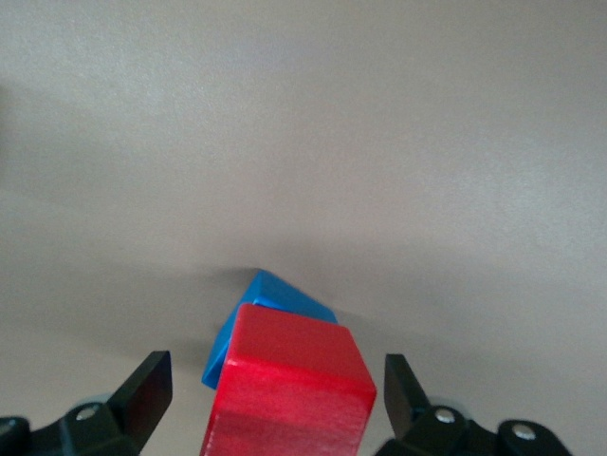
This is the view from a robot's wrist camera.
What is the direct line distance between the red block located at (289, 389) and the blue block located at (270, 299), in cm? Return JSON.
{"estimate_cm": 5.1}
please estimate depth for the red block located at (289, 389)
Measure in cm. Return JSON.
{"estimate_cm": 11.7}
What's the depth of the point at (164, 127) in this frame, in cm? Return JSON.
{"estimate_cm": 19.2}
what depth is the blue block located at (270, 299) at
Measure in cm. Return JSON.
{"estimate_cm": 16.3}
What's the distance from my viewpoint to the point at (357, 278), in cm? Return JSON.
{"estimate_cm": 21.1}
